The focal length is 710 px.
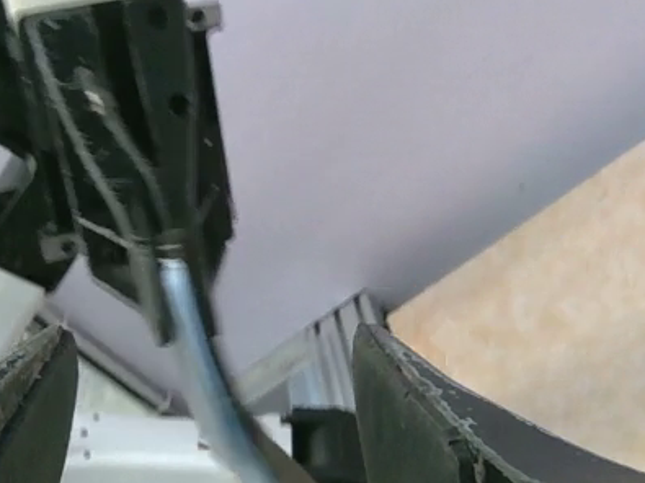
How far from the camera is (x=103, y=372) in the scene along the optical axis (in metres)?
0.844

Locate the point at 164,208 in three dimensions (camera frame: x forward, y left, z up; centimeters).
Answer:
(21.9, 5.0, 1.1)

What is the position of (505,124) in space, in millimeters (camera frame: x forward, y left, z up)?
(764, -187, 122)

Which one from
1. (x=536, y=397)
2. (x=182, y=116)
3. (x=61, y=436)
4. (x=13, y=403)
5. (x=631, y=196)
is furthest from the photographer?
(x=631, y=196)

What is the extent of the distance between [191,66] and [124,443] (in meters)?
0.352

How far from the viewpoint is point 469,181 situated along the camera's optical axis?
0.797 m

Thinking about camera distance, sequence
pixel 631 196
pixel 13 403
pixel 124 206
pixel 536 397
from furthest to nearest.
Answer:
pixel 631 196, pixel 536 397, pixel 124 206, pixel 13 403

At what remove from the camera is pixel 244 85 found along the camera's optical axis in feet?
2.292

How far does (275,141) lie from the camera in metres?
0.737

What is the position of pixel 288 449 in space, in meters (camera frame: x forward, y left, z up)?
(0.532, 0.027, -0.156)

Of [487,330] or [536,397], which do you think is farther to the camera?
[487,330]

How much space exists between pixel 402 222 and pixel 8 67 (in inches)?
21.86

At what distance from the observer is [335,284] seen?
0.851 metres

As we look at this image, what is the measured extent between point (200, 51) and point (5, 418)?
0.611 feet

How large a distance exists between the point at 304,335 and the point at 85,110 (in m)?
0.664

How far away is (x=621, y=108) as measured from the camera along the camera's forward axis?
77.2cm

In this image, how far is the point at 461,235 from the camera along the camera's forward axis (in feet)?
2.746

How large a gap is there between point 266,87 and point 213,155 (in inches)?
18.32

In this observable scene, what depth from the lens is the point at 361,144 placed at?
75.3 cm

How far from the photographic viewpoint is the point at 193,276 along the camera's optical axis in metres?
0.196

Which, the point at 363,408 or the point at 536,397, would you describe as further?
the point at 536,397

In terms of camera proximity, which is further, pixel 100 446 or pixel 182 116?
pixel 100 446

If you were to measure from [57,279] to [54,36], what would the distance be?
0.633 feet
